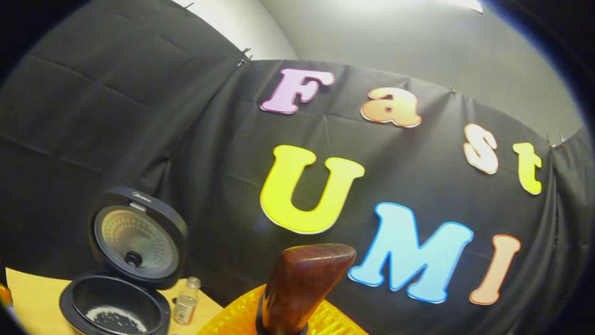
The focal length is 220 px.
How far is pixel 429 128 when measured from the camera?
72.7 cm

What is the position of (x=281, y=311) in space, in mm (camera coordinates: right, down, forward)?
(-6, 66, 67)

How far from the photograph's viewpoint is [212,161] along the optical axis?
856 millimetres

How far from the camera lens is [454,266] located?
472 mm

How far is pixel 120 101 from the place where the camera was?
665mm

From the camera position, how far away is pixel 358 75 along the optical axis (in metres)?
0.925

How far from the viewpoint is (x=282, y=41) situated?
2473 mm

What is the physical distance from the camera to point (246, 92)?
1015 millimetres

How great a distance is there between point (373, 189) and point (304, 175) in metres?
0.242

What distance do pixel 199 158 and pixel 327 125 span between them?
0.570 metres

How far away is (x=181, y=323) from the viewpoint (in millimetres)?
366

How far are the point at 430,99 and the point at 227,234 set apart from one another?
1.119 meters

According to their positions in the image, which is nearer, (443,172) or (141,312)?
(141,312)

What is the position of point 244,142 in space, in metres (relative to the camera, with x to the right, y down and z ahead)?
(-0.219, -0.123, 0.865)

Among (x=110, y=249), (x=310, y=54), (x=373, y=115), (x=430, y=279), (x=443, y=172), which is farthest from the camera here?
(x=310, y=54)

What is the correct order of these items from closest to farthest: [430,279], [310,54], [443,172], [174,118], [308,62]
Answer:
[430,279], [443,172], [174,118], [308,62], [310,54]

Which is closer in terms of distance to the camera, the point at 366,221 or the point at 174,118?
the point at 366,221

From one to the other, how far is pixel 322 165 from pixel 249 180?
27.7 centimetres

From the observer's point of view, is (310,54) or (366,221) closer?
(366,221)

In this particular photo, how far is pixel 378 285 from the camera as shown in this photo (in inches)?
20.39

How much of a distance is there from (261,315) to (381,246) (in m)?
0.594

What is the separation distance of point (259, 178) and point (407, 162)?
0.543 meters

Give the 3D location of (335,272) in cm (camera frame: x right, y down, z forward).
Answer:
(1.5, 4.5, 7.1)
